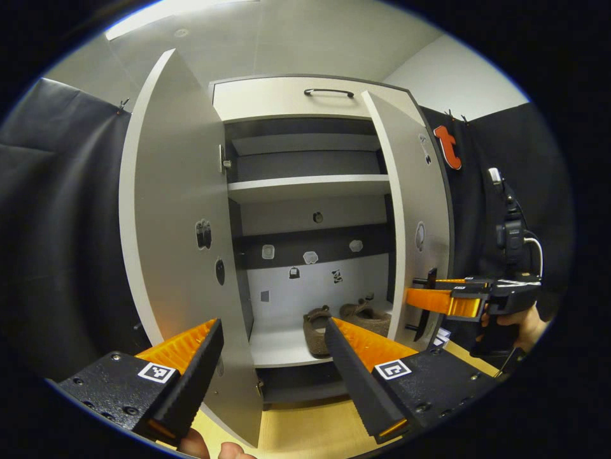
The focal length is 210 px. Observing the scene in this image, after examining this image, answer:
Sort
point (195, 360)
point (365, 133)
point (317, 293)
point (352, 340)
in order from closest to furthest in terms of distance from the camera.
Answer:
point (195, 360) < point (352, 340) < point (365, 133) < point (317, 293)

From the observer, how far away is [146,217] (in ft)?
0.343

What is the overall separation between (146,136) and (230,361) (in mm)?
314

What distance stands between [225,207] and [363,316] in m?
0.484

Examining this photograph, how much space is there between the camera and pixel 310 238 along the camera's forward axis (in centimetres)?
65.7

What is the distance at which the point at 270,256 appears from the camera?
2.092 ft

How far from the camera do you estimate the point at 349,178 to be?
0.417m

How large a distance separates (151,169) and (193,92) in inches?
6.72

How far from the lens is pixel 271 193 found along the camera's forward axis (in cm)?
47.4

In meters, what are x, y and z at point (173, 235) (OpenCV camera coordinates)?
(-0.108, 0.005, 0.142)

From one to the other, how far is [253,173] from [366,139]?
0.381 metres

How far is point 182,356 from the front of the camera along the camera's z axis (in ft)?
0.249

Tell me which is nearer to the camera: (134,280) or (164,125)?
(134,280)

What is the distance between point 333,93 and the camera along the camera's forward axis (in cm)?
38.0

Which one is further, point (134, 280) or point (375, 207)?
point (375, 207)

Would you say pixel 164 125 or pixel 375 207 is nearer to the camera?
pixel 164 125

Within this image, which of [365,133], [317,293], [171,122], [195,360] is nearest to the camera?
[195,360]

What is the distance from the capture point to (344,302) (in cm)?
68.2

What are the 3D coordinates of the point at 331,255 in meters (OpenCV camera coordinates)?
(0.087, 0.096, 0.670)

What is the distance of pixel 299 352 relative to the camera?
42.6 centimetres

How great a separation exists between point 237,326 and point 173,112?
0.358 m

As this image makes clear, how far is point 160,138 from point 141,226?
88 mm

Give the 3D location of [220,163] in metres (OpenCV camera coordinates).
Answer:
(-0.141, -0.129, 0.308)
